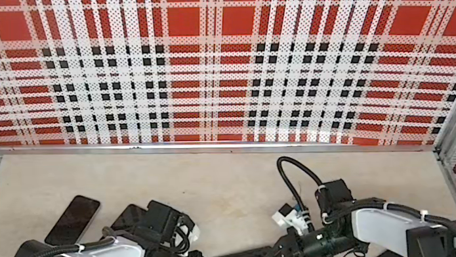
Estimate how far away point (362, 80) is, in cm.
113.5
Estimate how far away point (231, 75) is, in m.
1.131
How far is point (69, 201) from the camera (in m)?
1.119
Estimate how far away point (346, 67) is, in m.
1.107
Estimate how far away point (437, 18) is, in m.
1.000
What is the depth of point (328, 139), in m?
1.274
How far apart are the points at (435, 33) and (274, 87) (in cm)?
36.0
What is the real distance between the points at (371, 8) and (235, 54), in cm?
29.6
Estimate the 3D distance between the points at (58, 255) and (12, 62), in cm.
67.1
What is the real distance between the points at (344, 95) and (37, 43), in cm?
72.5
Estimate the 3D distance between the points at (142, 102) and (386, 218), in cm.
69.5
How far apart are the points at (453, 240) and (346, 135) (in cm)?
68.1
